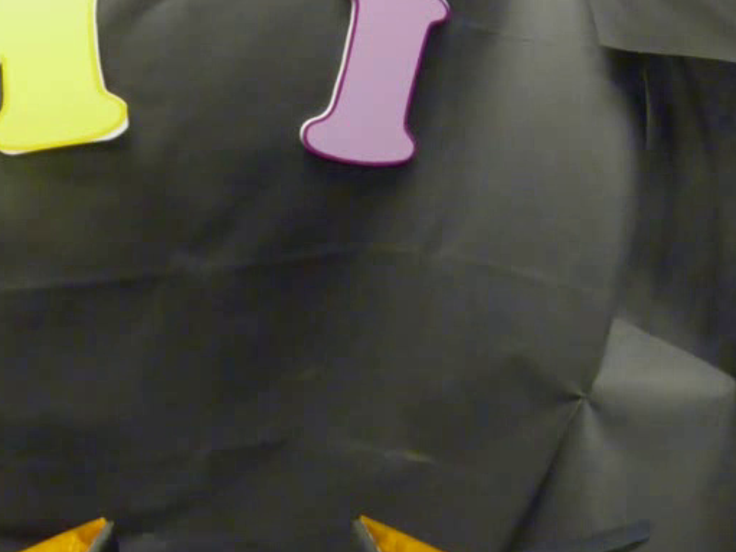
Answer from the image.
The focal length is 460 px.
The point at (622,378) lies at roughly 0.52m from the camera.
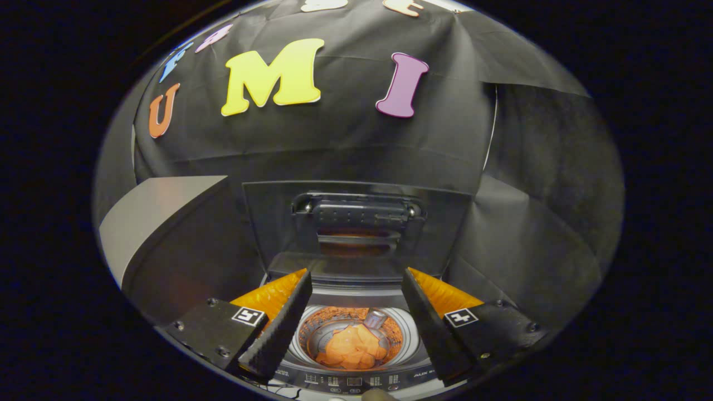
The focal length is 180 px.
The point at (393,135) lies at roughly 0.58m from the camera.
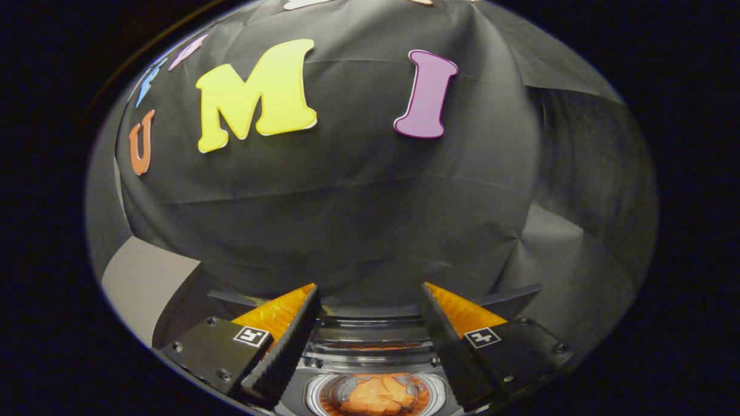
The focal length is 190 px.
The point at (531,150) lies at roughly 0.35m from the camera.
